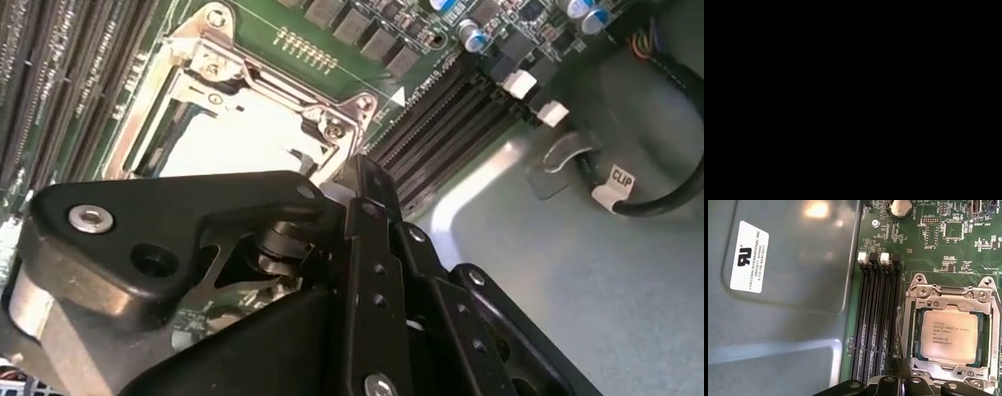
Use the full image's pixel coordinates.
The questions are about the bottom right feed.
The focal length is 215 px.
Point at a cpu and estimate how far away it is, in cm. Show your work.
Pixel: (949, 336)
Edge pixels: (920, 333), (977, 340)
Apparent size = sqrt((977 - 920)**2 + (340 - 333)**2) = 57 px
Real size ~ 4.4 cm
Distance = focal length * real size / apparent size = 215 * 4.4 / 57 = 16.6 cm
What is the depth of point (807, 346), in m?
0.151
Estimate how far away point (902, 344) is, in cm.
18.1
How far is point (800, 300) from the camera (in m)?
0.136
